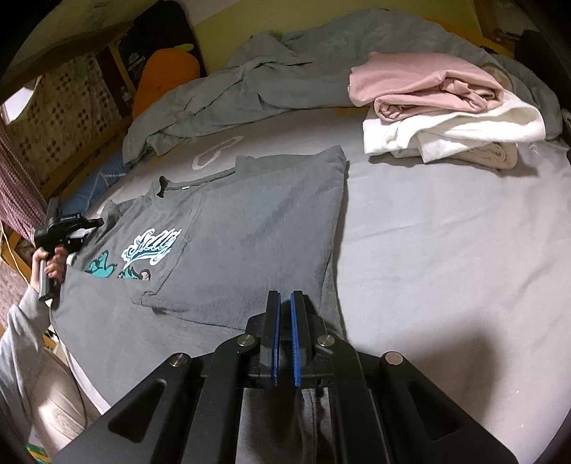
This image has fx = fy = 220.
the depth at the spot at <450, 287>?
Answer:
Roughly 103 millimeters.
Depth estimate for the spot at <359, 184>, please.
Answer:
Roughly 196 millimeters.
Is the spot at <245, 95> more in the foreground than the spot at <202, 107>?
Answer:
Yes.
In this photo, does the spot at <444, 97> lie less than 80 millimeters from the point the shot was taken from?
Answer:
No.
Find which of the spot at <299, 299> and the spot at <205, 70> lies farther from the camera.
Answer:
The spot at <205, 70>.
